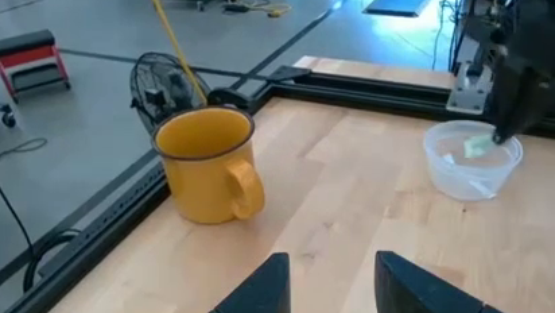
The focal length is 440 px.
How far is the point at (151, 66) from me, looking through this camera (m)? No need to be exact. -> 1.76 m.
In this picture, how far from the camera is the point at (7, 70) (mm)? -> 2896 mm.
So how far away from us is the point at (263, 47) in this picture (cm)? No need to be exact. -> 352 cm.
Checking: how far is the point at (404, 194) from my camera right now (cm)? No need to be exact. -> 51 cm.
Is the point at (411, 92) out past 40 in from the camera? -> No.
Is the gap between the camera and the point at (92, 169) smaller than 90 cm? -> No.
